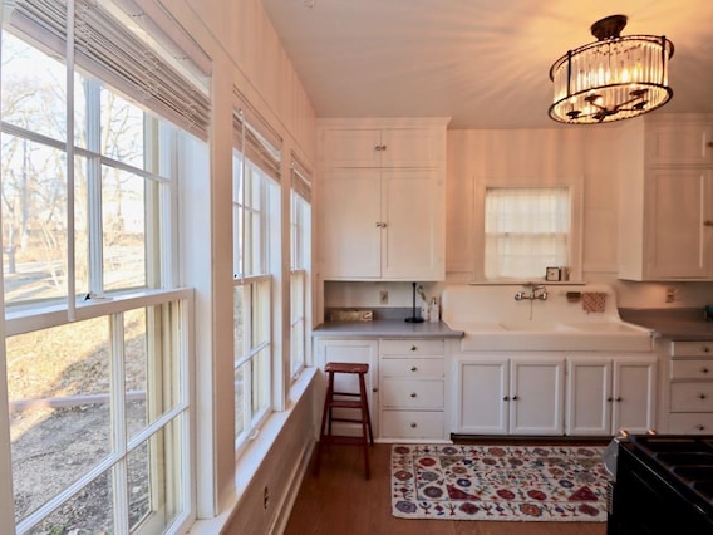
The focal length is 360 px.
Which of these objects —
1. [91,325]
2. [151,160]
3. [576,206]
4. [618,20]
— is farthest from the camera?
[576,206]

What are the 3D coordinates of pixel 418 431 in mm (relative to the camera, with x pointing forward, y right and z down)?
(2868, 507, 1327)

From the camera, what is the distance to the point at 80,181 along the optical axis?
82cm

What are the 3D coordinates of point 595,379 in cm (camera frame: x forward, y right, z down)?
(280, 191, 90)

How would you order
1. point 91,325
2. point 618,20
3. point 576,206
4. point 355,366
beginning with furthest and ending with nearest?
point 576,206 → point 355,366 → point 618,20 → point 91,325

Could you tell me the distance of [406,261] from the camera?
10.3 ft

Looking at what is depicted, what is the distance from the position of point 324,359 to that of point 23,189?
2.43 m

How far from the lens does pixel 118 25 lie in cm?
78

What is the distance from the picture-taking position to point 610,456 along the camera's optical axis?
1.25 metres

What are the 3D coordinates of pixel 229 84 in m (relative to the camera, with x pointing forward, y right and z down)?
(1.30, -0.46, -0.66)

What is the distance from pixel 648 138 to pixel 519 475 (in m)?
2.91

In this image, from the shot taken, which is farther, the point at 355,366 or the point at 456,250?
the point at 456,250

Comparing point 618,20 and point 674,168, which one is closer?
point 618,20

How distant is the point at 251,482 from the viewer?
1454 mm

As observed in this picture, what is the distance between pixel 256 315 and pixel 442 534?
5.13ft

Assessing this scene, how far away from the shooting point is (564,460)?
8.51 feet

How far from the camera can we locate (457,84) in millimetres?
2460

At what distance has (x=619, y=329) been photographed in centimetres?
298

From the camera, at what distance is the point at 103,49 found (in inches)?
29.4

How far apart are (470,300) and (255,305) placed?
7.07ft

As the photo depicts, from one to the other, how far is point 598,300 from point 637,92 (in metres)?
2.11

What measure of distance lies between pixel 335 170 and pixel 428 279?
4.13 ft

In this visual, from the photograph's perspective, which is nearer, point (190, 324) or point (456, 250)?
point (190, 324)
